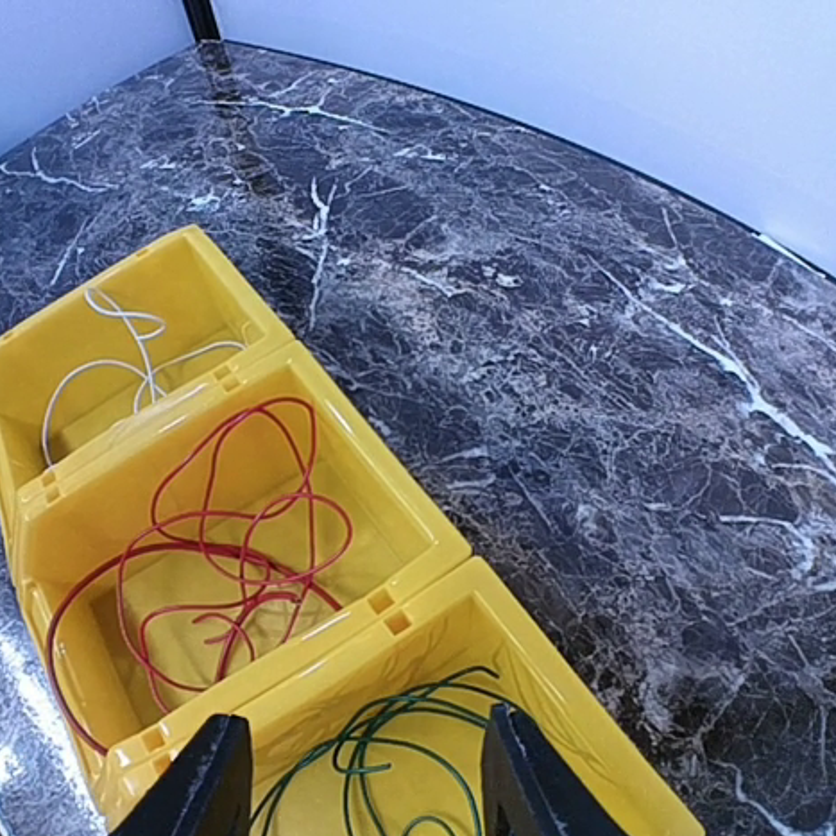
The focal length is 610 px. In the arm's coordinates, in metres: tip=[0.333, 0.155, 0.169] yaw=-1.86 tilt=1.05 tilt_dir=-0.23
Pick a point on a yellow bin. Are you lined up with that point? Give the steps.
Yellow bin: pixel (179, 278)
Spot straight below the gripper: (412, 778)
Error right in the picture ≈ -0.117 m
Error up in the picture ≈ 0.247 m
Picture right, in the arm's axes = (cos(yaw), sin(yaw)) = (cos(-1.86), sin(-1.86)) = (-0.285, -0.958)
Picture up, in the arm's axes = (-sin(yaw), cos(yaw)) = (0.958, -0.285)
Move = error right × picture right + error up × picture up = -0.117 × (-0.285, -0.958) + 0.247 × (0.958, -0.285) = (0.270, 0.042) m
New position = tip + move = (0.333, 0.155) + (0.270, 0.042) = (0.603, 0.197) m
Distance to move = √(0.270² + 0.042²) = 0.273 m
Lined up (within 0.02 m)? 0.273 ≥ 0.02, so no
